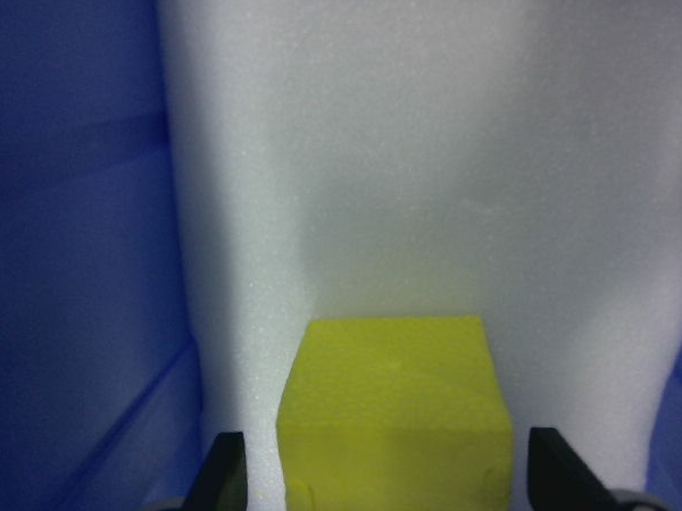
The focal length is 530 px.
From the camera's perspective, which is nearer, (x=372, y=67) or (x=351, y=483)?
(x=351, y=483)

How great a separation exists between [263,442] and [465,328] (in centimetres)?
9.7

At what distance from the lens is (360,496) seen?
13.7cm

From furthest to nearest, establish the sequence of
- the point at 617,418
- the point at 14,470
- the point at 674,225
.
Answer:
1. the point at 617,418
2. the point at 674,225
3. the point at 14,470

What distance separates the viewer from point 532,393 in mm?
191

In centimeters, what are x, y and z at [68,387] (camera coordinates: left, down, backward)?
(7.0, 3.4, -13.6)

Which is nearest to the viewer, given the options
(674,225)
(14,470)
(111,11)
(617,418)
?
(14,470)

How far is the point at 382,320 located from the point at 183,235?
7.7cm

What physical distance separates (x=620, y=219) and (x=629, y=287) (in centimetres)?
2.4

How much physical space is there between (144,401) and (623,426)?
16.8 centimetres

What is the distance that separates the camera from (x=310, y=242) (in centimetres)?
18.3

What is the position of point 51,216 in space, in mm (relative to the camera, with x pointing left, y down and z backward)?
(69, -9, -126)

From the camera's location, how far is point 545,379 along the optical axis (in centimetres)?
18.8

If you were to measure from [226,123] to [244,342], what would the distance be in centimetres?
8.1

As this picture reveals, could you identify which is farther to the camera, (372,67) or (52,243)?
(372,67)

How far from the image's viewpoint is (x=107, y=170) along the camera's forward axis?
0.480 ft

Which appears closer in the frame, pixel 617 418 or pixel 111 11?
pixel 111 11

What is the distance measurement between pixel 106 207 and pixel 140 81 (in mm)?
40

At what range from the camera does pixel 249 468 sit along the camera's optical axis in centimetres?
21.9

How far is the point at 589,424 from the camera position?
0.628 ft

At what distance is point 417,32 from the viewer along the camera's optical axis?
0.507ft

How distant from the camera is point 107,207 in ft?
0.484

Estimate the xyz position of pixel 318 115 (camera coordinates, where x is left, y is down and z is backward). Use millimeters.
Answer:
(7, -44, -167)
